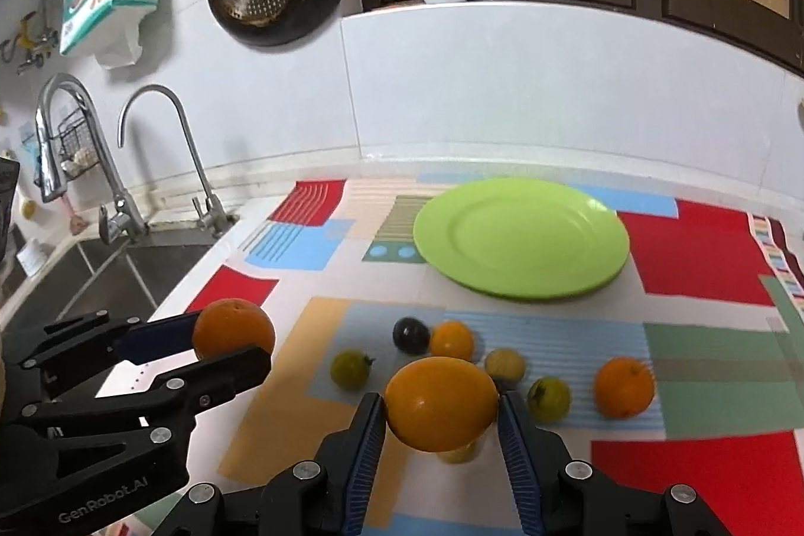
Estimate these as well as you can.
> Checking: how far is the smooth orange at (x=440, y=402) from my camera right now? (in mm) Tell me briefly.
Roughly 102 mm.
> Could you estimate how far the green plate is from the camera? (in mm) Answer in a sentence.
Its depth is about 361 mm.
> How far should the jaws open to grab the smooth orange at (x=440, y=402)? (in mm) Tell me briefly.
Looks like 34 mm.
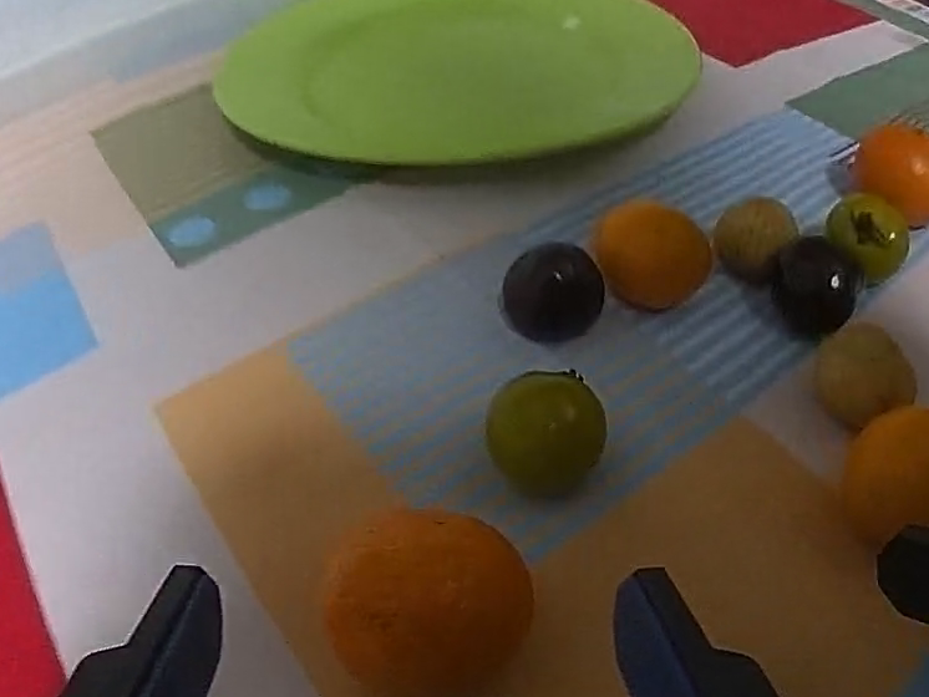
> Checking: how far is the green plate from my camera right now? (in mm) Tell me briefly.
Roughly 331 mm.
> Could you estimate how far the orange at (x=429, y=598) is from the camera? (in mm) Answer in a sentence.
Its depth is about 127 mm.
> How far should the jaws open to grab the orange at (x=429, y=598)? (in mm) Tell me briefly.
Looks like 37 mm.
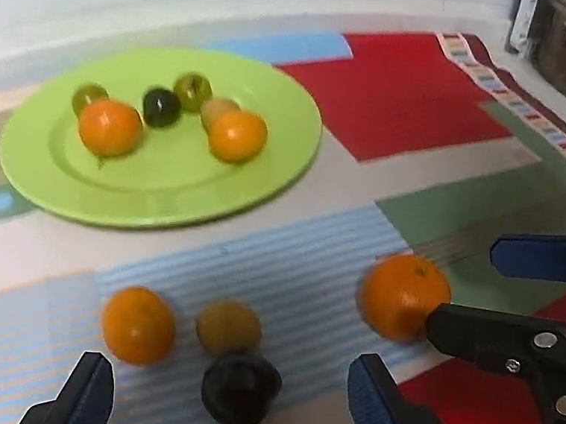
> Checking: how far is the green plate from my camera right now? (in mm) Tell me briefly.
Roughly 269 mm.
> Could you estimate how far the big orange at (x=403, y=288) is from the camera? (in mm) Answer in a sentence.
Its depth is about 185 mm.
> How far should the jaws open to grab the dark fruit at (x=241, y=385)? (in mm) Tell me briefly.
Looks like 28 mm.
